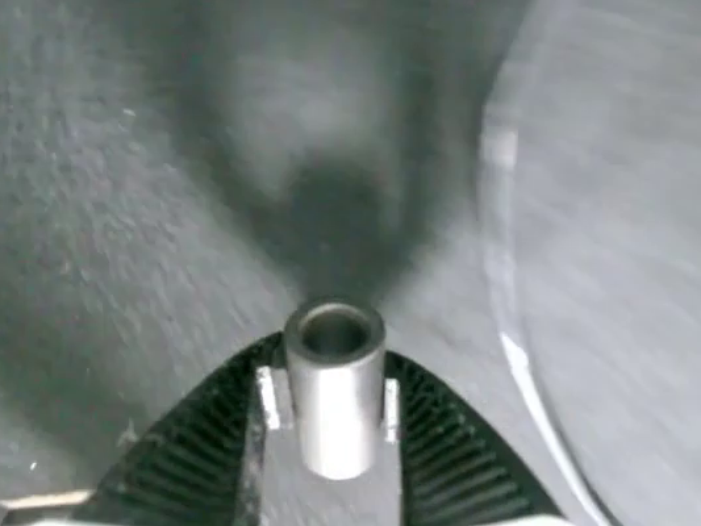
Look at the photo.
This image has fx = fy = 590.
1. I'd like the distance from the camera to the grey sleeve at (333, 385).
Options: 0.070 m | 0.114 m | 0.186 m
0.114 m
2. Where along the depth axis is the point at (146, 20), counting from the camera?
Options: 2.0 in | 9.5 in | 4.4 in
4.4 in
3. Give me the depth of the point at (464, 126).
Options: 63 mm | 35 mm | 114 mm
114 mm
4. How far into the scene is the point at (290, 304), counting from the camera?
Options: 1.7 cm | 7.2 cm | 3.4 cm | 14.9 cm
14.9 cm
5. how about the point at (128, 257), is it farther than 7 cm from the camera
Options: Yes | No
Yes
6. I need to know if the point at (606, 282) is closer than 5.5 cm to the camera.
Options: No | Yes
No
